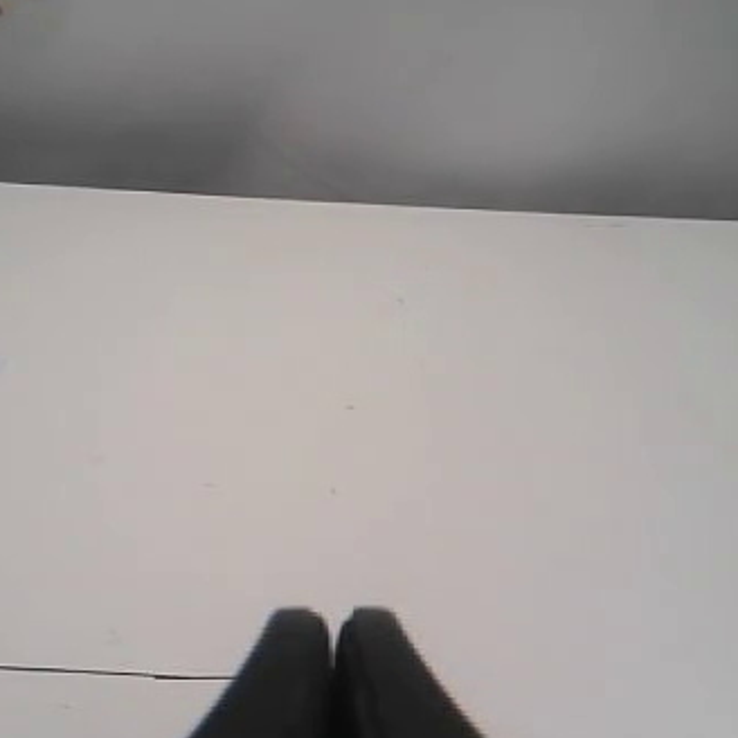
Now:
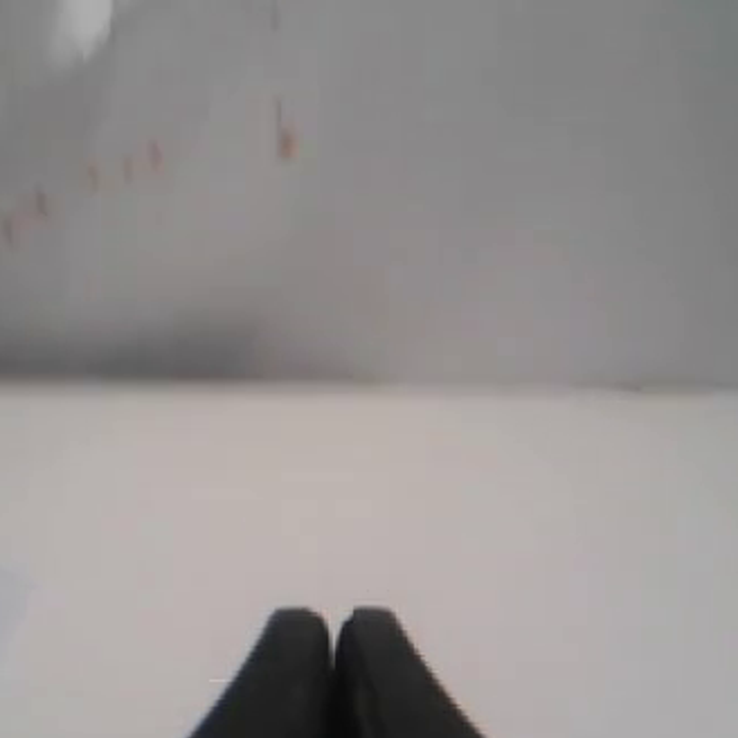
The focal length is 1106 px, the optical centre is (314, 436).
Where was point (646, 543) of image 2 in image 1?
[622, 344]
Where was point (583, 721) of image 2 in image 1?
[544, 511]
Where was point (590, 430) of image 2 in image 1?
[575, 229]
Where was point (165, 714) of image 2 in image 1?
[121, 481]
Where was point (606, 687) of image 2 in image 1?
[569, 481]
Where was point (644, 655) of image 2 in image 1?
[610, 453]
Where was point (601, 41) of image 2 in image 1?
out of view
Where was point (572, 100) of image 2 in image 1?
out of view
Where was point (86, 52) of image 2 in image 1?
out of view
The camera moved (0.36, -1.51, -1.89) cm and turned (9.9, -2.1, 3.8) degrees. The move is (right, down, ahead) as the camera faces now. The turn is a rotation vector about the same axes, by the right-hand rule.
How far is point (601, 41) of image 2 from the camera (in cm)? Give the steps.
In image 1: out of view, so can't triangulate
Depth ≈ 64.1 cm
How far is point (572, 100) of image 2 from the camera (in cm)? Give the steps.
In image 1: out of view, so can't triangulate
Depth ≈ 65.8 cm
